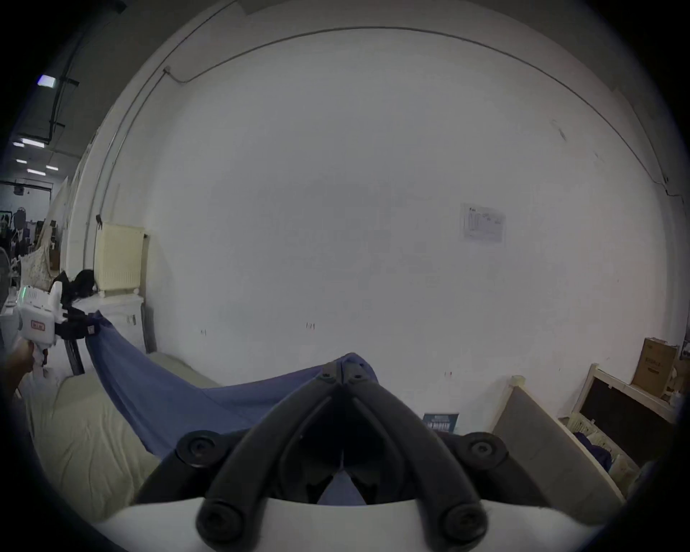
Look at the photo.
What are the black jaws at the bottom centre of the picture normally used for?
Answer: Gripping and holding objects
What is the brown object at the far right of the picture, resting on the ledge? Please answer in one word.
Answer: Box
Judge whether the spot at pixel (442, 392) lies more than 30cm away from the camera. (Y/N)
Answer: Y.
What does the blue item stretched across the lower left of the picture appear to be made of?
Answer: It appears to be made of fabric.
